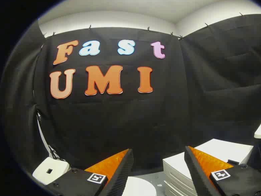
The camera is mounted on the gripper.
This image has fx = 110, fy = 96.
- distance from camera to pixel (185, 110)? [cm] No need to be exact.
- 127 centimetres, roughly.
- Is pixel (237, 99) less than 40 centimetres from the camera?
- No.
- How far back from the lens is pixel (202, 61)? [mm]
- 1067 millimetres from the camera.
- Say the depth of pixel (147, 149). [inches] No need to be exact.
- 46 inches or so.
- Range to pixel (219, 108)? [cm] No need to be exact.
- Roughly 87 centimetres.
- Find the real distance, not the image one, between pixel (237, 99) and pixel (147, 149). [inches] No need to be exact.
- Around 47 inches, point to point.
